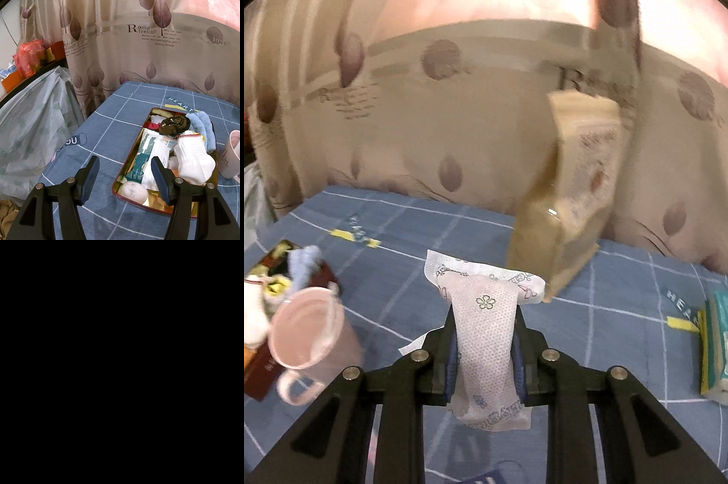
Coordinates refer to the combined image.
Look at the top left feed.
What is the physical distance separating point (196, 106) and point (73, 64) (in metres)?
0.579

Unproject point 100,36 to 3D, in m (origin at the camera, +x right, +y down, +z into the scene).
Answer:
(-0.089, -0.370, 0.395)

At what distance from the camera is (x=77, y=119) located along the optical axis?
79.7cm

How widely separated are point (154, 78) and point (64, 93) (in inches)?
20.32

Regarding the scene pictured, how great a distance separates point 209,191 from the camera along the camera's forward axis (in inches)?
1.91

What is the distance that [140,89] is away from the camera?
0.480m

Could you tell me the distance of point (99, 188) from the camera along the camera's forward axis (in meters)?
0.197

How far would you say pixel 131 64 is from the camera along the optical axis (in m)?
0.508

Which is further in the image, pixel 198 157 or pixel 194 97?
pixel 194 97

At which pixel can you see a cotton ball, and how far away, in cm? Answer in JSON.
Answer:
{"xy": [133, 190], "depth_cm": 15.6}

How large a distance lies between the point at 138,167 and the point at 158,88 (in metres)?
0.394

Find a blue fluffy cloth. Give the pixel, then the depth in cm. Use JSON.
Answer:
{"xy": [202, 125], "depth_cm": 20.7}

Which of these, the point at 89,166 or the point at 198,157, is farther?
the point at 198,157

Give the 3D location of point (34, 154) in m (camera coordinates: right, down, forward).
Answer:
(-0.526, 0.197, 0.519)

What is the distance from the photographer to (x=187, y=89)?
1.494ft

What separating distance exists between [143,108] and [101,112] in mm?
142

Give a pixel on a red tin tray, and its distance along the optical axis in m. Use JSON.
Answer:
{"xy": [127, 164], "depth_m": 0.191}

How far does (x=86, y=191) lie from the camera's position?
7.0 cm

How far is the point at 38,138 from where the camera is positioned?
54.7 centimetres

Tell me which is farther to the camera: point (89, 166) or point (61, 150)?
point (61, 150)

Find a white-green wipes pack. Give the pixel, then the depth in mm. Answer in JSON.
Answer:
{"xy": [151, 153], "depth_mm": 203}
